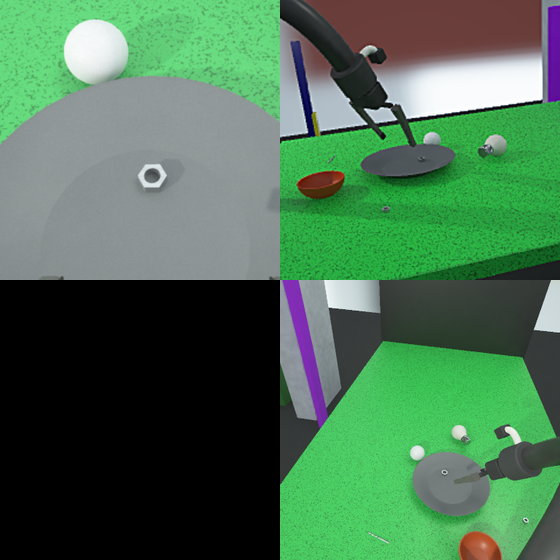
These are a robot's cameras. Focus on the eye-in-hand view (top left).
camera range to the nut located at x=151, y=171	10.8 in
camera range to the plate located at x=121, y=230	10.2 in
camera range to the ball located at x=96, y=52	11.4 in
